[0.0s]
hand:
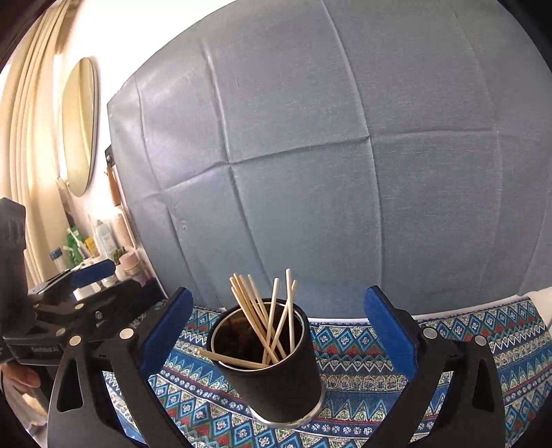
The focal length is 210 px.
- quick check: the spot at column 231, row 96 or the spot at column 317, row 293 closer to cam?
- the spot at column 231, row 96
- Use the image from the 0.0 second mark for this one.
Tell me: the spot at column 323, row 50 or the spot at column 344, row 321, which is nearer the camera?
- the spot at column 323, row 50
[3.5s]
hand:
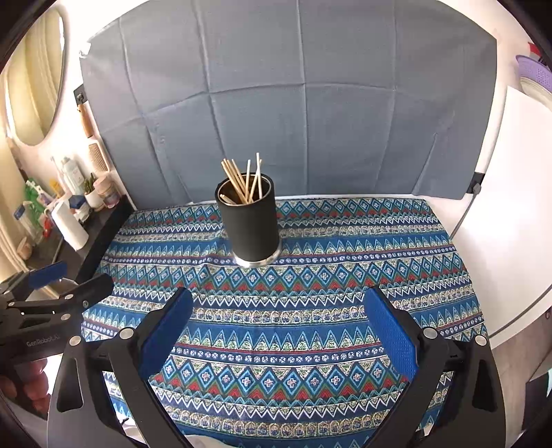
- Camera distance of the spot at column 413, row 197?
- 57.5cm
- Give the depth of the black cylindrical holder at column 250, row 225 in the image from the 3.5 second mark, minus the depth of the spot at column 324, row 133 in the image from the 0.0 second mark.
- 12.4cm
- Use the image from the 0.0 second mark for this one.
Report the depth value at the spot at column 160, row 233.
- 46.5cm
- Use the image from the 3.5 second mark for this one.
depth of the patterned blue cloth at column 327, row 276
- 42.6cm
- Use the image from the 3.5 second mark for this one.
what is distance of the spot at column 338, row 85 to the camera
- 37.0cm
